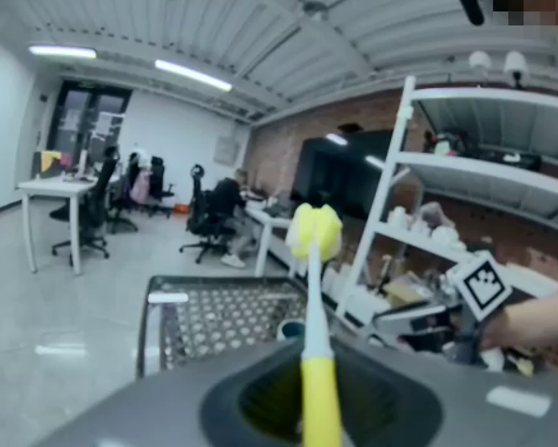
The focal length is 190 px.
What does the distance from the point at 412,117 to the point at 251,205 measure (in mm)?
2169

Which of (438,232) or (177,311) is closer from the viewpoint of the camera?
(177,311)

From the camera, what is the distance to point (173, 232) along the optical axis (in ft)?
9.972

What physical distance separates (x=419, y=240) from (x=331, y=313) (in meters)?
0.545

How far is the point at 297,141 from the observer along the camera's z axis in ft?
9.570

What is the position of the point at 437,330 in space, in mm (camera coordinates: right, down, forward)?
(200, 136, 170)

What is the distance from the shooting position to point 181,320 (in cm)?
47.0

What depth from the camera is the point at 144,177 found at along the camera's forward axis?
2.508 m

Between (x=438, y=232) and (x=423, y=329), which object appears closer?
(x=423, y=329)

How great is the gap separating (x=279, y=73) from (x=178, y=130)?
2.715m

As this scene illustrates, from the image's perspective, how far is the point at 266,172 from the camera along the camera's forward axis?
3.621 metres

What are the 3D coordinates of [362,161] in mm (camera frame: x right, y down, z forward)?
(607, -480, 1318)

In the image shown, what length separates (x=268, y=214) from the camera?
2196 millimetres

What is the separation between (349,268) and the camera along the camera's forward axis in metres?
1.784

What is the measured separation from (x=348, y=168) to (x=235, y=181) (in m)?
1.395

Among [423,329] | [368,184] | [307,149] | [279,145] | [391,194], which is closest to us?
[423,329]

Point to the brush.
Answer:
(320, 349)

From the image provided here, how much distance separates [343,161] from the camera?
1.479 meters
